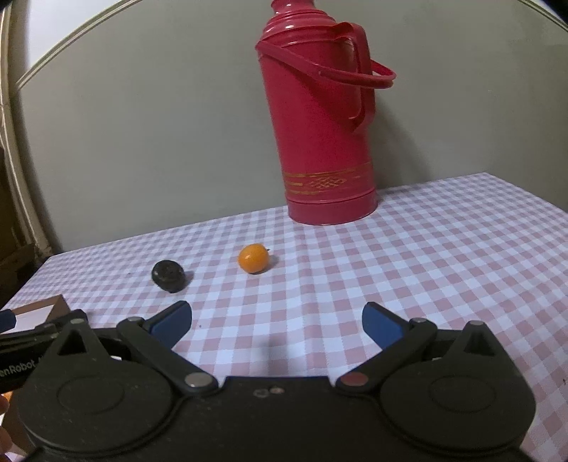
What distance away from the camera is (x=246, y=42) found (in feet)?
1.25

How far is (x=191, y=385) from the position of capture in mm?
53

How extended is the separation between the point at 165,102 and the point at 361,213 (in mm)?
412

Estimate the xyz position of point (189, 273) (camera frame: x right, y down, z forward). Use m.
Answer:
(-0.115, 0.043, 0.331)

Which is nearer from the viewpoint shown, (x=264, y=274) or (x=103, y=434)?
(x=103, y=434)

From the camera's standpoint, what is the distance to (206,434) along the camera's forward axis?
1.55 inches

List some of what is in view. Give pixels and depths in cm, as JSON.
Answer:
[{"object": "tall red thermos", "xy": [319, 117], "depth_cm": 31.2}, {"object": "pink checked tablecloth", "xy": [426, 269], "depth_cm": 23.6}, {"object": "small orange fruit", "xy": [253, 258], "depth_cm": 28.8}, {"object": "dark round fruit", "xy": [168, 275], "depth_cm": 28.6}]

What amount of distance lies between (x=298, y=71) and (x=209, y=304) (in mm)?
294

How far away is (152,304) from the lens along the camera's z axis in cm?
27.8

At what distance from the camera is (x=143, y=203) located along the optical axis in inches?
20.45

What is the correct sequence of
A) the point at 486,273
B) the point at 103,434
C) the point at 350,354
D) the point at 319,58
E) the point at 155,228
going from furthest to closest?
the point at 155,228 → the point at 319,58 → the point at 486,273 → the point at 350,354 → the point at 103,434

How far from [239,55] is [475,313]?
0.51m

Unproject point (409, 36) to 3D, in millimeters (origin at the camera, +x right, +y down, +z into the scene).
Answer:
(256, -397, 353)

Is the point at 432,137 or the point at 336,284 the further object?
the point at 432,137

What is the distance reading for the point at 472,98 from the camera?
39.1 cm

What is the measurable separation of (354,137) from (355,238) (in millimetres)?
136

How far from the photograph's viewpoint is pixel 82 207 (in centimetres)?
52.8

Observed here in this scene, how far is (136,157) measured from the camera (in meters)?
0.48
